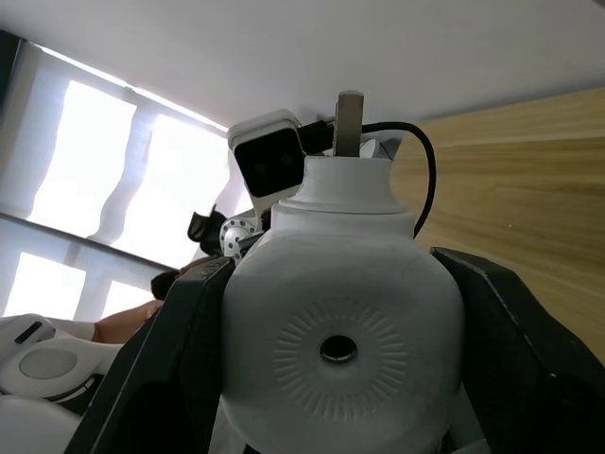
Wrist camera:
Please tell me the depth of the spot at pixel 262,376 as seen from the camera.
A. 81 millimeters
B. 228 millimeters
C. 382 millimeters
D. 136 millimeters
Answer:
A
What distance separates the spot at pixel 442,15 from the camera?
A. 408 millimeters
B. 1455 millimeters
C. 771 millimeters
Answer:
A
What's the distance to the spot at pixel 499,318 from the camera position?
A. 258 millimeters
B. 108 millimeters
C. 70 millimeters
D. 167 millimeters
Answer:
C
